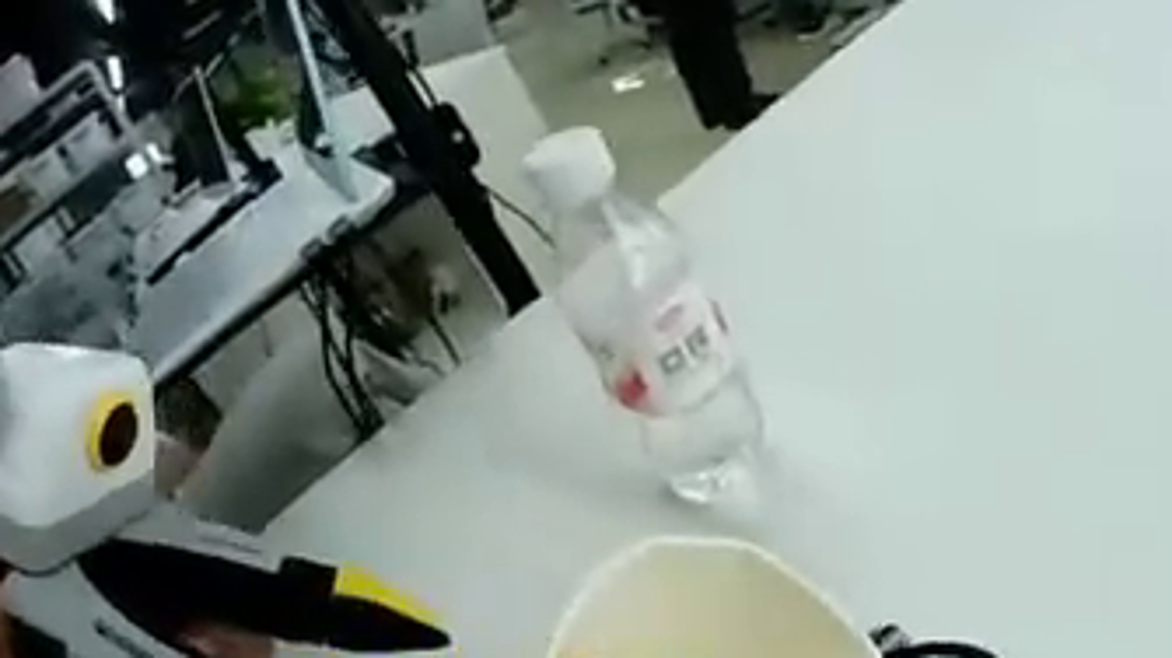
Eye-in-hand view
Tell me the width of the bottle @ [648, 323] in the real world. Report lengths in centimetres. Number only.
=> 5.0
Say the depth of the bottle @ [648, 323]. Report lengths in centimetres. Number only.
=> 27.5
